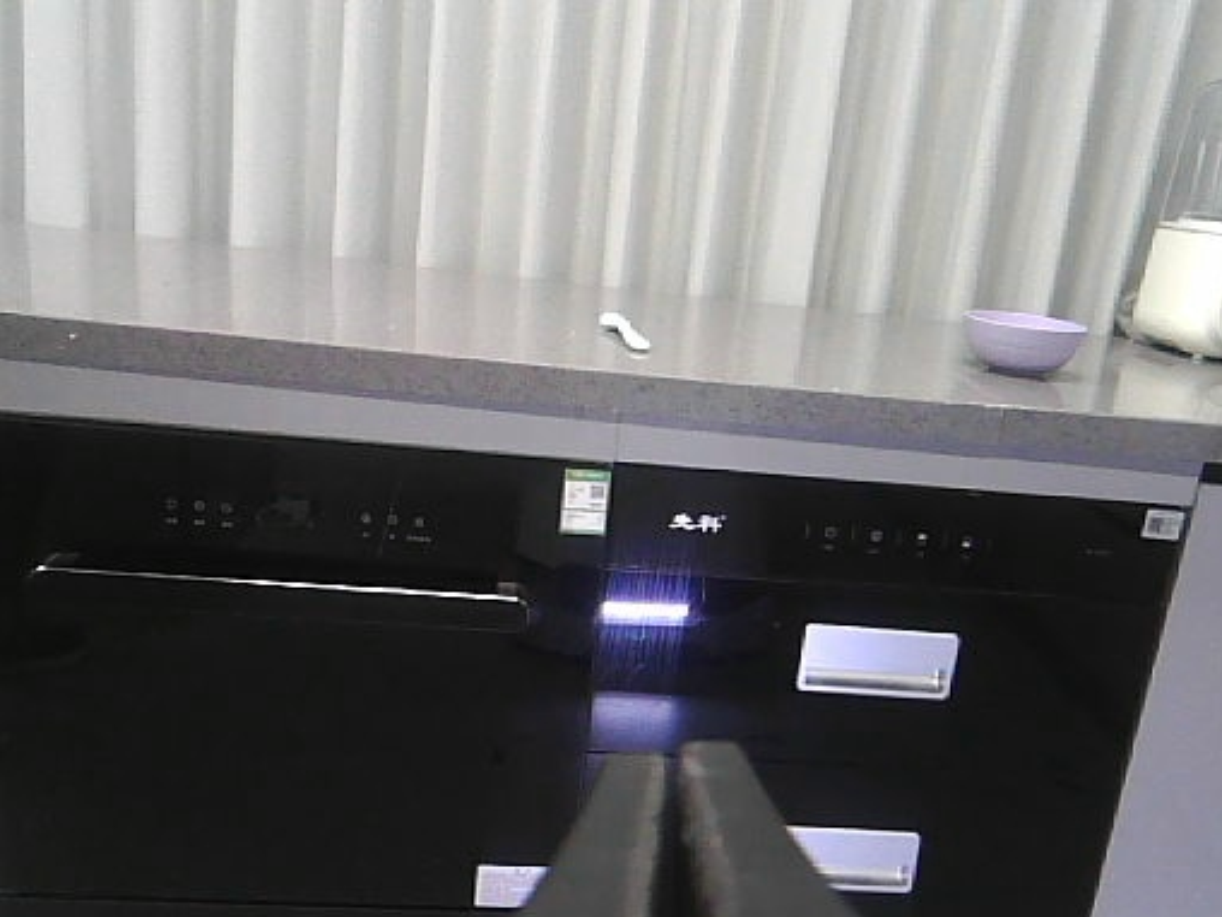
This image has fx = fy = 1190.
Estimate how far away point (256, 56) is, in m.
1.574
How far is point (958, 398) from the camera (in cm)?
115.7
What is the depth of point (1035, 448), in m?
1.148
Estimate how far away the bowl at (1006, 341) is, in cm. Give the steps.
Real size ≈ 11.1 cm
Endpoints: (968, 337), (1075, 349)
Size in the image = √((1075 - 968)² + (349 - 337)²) = 108 px
Depth = focal length · real size / size in the image = 1190 · 11.1 / 108 = 122.3 cm
